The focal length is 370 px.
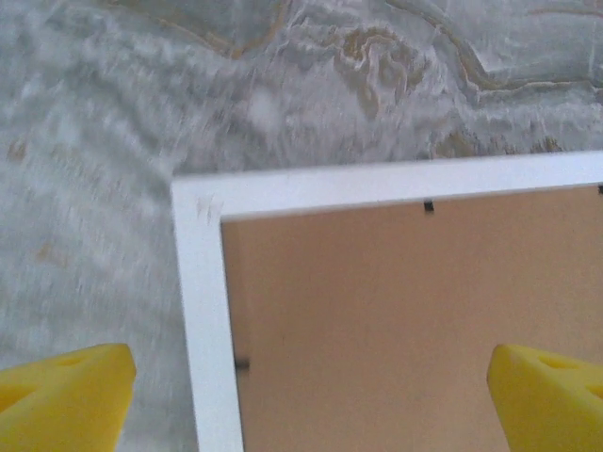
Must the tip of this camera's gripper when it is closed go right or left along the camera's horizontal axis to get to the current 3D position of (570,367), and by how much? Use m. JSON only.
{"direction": "right", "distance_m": 0.053}

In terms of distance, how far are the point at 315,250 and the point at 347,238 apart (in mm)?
16

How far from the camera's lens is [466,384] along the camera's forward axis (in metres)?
0.188

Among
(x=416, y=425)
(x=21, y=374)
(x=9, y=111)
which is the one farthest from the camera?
(x=416, y=425)

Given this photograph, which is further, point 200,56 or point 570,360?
point 200,56

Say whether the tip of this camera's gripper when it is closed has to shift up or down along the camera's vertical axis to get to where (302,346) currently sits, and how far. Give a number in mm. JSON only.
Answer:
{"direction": "down", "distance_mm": 20}

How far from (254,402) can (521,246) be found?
0.157 metres

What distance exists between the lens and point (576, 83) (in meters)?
0.230

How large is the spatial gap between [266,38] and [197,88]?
0.143ft

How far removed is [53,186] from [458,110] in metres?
0.211

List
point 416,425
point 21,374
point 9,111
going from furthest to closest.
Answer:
point 416,425 → point 9,111 → point 21,374

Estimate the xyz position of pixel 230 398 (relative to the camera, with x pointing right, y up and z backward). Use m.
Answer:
(-0.033, -0.075, -0.159)

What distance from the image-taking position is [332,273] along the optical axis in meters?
0.173

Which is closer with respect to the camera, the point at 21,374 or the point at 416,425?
the point at 21,374

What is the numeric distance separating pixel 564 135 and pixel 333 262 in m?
0.174

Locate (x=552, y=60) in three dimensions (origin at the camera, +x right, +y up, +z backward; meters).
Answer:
(0.152, 0.102, -0.225)

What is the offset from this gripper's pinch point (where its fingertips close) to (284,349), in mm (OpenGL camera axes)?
(-11, -21, -74)

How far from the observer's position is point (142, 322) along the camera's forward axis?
6.77 inches

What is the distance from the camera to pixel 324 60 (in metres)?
0.192

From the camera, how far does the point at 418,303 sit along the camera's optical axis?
18.3cm

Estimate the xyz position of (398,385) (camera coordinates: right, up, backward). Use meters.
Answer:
(0.045, -0.078, -0.180)

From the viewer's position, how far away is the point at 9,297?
0.160 meters

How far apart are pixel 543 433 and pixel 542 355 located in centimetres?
1.6

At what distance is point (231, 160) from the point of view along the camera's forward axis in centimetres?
18.2

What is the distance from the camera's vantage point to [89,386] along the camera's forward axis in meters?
0.076

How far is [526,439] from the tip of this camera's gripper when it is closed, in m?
0.049

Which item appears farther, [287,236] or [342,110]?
[342,110]
